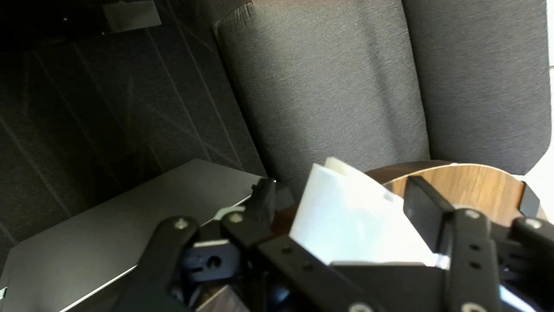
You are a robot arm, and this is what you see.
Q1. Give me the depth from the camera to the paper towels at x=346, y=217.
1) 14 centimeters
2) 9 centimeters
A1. 1)

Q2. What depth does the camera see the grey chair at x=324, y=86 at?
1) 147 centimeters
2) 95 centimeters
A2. 2)

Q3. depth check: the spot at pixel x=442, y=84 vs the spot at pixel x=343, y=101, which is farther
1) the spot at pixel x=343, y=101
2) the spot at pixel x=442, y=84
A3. 2)

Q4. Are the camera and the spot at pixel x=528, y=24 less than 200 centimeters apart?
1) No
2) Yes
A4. 2)

